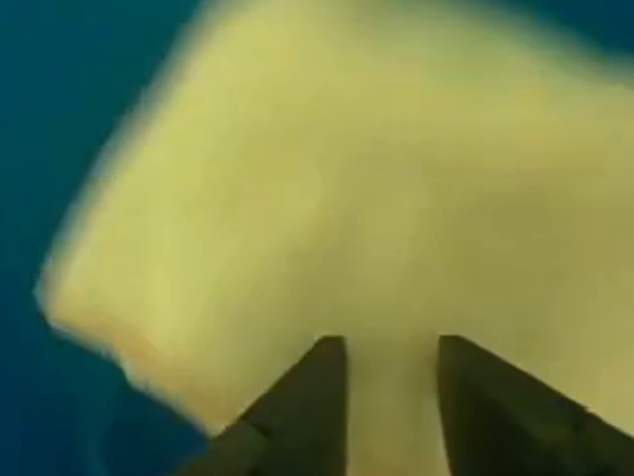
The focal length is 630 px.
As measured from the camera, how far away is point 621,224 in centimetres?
11.2

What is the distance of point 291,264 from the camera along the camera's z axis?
12.2 centimetres

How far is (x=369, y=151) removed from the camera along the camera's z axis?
124mm

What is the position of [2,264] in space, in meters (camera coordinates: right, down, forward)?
(-0.076, 0.007, 0.152)

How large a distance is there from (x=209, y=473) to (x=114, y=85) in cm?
11.3

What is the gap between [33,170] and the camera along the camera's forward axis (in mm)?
149

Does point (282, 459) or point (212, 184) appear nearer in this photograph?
point (282, 459)

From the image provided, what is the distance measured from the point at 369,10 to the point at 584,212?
58 millimetres

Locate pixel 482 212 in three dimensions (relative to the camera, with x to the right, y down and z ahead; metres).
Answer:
(0.031, -0.005, 0.117)

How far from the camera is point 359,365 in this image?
0.116m

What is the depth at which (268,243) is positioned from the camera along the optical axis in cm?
12.4

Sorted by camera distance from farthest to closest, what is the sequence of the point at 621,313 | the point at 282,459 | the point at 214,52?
1. the point at 214,52
2. the point at 621,313
3. the point at 282,459

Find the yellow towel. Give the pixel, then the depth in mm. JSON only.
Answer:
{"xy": [523, 228], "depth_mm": 116}

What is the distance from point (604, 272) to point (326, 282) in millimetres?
51

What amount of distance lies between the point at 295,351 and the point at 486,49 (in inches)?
2.71

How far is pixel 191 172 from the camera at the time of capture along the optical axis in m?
0.129

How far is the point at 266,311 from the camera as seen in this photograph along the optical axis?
0.398 feet
